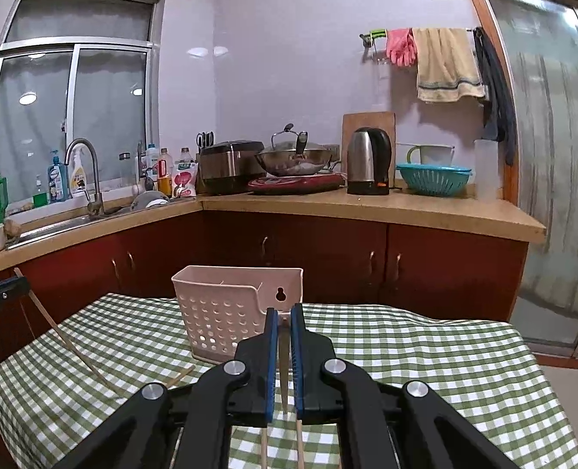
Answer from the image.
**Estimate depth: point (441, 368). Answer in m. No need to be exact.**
approx. 0.32 metres

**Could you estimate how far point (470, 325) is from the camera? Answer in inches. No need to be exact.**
approx. 16 inches

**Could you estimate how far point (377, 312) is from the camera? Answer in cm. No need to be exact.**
approx. 51 centimetres

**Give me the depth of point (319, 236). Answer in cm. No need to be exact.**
approx. 75 centimetres

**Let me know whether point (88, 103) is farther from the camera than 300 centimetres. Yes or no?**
no

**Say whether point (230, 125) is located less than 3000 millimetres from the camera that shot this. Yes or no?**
yes

